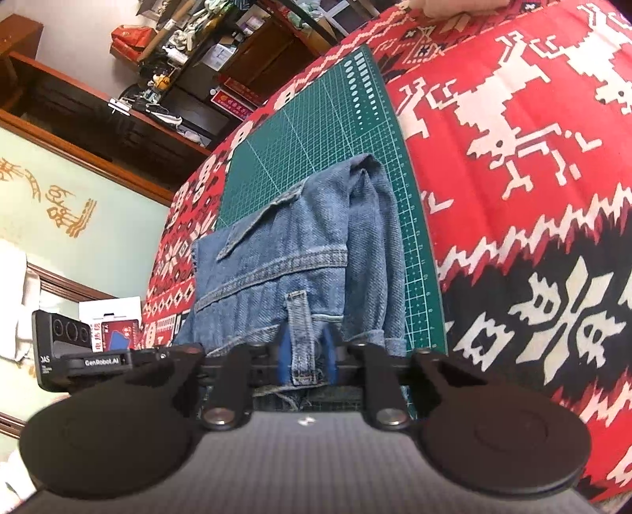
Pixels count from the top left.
Query: Which sits in front relative to the camera, the green cutting mat @ (316, 131) or the point at (269, 52)?
Result: the green cutting mat @ (316, 131)
Query: Hey, which is nearer the camera, the point at (353, 316) or the point at (491, 296)?
Result: the point at (491, 296)
Query: Camera-to-point at (367, 423) range?
Result: about 5.3 cm
Query: What's the z-distance of the point at (263, 39) from the camera?
Result: about 134.4 cm
Query: Order the point at (258, 118) and the point at (148, 182) by distance to the camera: which is closest?
Result: the point at (258, 118)
Query: What is the Euclidean distance between the point at (367, 423) and the green cutting mat @ (316, 131)?
Result: about 31.9 cm
Query: How much is the distance from the point at (263, 39) to the point at (353, 316)?
Result: about 178.5 cm
